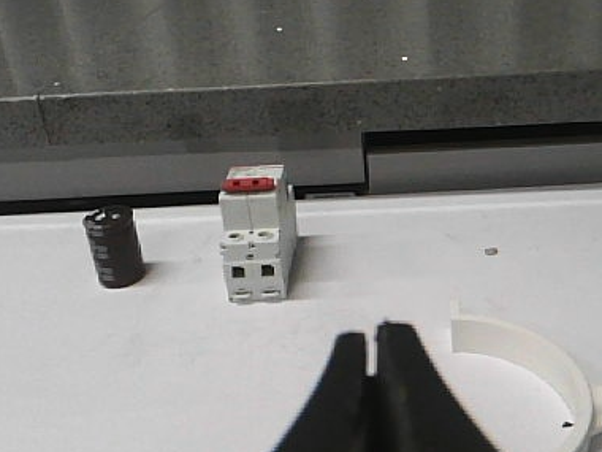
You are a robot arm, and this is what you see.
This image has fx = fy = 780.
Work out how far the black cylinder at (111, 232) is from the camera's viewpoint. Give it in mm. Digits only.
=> 490
